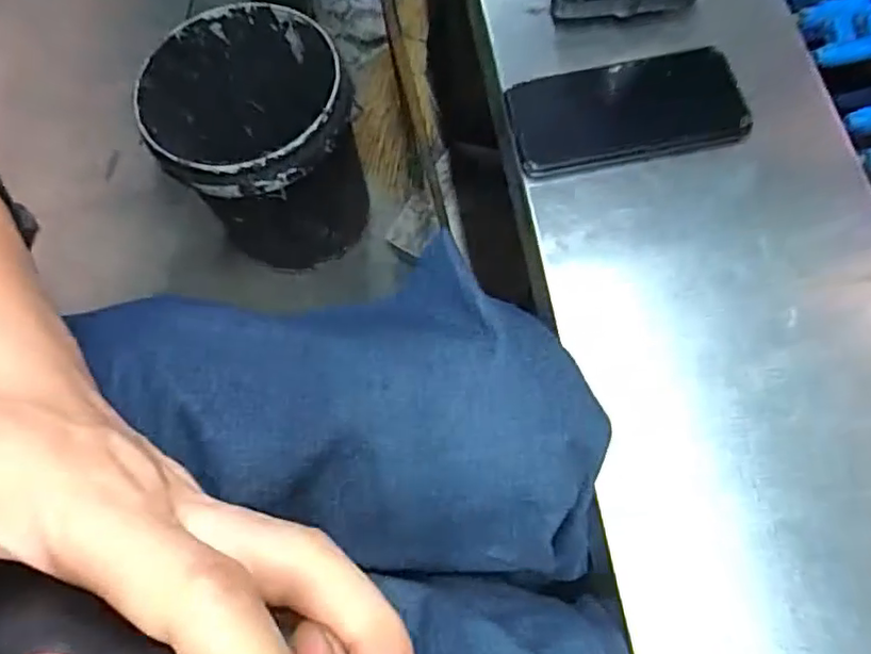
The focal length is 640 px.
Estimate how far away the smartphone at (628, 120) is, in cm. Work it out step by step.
Opposite edges: (512, 134), (740, 91)
True size across the line of sight ≈ 16.6 cm
Size in the image = √((740 - 512)² + (134 - 91)²) = 232 px
Depth = focal length × true size / size in the image = 640 × 16.6 / 232 = 45.8 cm
